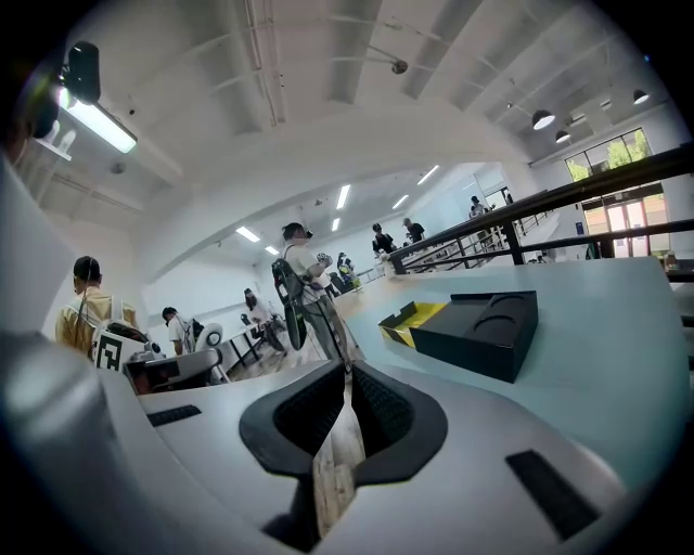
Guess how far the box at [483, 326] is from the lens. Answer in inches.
Roughly 9.9 in from the viewpoint.

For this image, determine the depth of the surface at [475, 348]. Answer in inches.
Its depth is about 9.2 in.

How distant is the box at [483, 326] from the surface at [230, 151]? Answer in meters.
They're about 2.765 m apart.

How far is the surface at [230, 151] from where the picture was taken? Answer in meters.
Approximately 1.492 m.

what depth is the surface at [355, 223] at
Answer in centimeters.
505.7 cm.

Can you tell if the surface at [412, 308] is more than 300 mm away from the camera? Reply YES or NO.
YES

